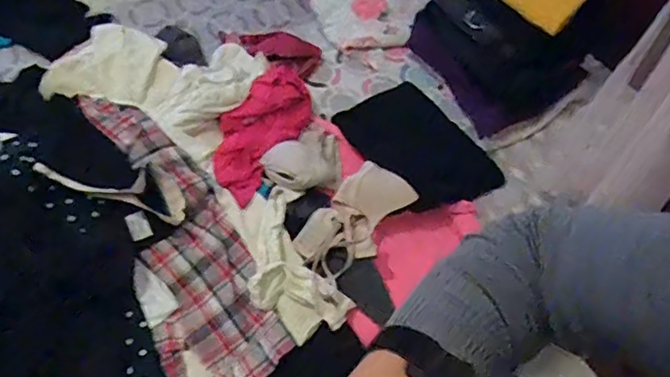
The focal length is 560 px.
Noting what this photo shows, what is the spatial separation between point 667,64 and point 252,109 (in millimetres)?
709

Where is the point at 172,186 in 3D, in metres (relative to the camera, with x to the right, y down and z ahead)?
(-0.279, -0.004, 0.954)

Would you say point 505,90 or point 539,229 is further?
point 505,90

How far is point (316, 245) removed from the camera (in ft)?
3.183

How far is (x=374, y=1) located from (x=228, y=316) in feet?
2.890

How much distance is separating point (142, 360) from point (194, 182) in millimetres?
308

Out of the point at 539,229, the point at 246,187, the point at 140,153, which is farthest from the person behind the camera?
the point at 246,187

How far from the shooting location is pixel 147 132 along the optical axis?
3.311 feet

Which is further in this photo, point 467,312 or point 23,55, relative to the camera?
point 23,55

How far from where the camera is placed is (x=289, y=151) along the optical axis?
104.5 cm

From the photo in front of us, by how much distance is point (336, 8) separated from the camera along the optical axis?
1337mm

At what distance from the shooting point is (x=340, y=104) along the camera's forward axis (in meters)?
1.231

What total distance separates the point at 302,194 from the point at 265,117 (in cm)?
19.4

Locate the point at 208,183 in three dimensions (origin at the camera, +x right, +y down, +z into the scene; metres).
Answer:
(-0.229, -0.009, 1.006)

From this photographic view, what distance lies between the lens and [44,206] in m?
0.883

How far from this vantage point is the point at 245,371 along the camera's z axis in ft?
2.874

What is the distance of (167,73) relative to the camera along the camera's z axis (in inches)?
46.91

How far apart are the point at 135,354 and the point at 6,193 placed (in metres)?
0.318

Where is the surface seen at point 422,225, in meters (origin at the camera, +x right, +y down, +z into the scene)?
(0.159, 0.067, 1.011)

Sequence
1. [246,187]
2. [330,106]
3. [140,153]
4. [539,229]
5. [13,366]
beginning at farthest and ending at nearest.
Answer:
[330,106] → [246,187] → [140,153] → [13,366] → [539,229]

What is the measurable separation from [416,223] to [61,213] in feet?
1.961

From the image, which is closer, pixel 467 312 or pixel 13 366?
pixel 467 312

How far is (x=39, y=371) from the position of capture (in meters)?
0.816
